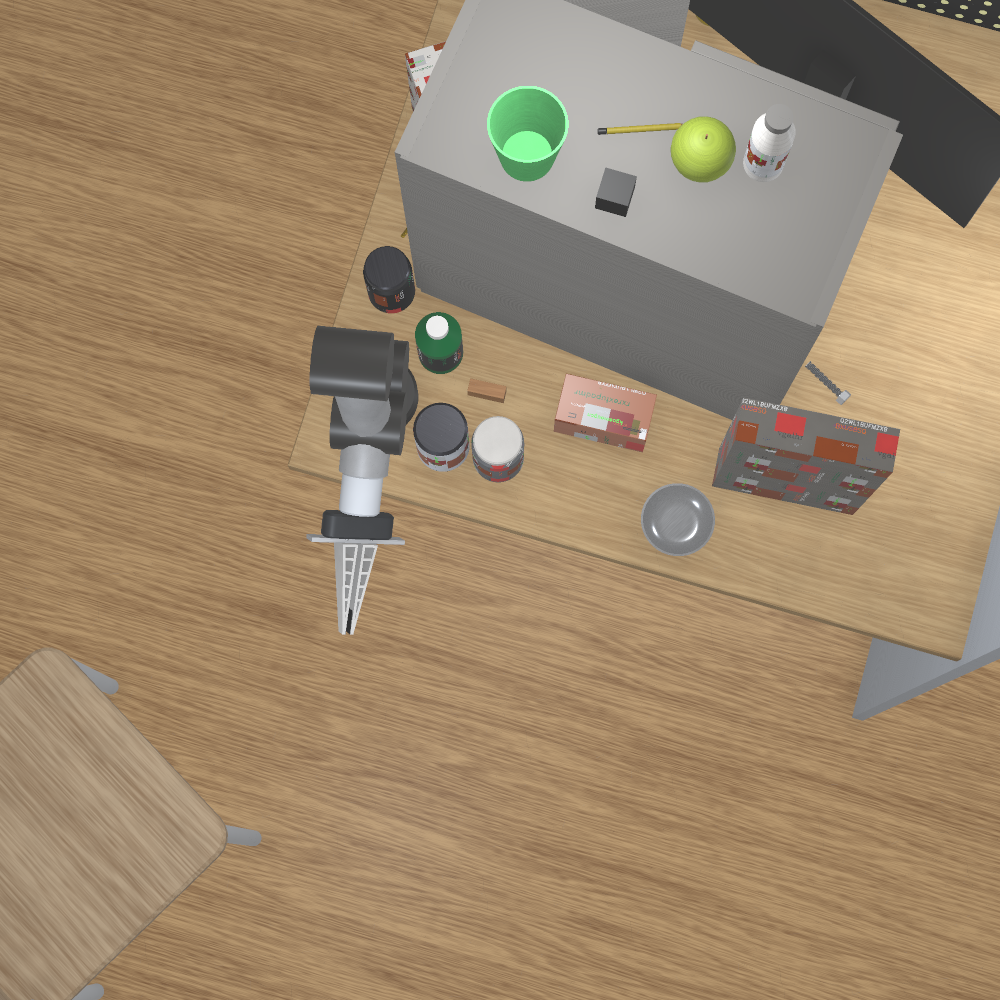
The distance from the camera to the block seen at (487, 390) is 269cm.
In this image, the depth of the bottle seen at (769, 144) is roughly 212cm.
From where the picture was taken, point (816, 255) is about 220cm away.
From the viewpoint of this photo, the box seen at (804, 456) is 241cm away.
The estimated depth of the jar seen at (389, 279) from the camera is 263cm.
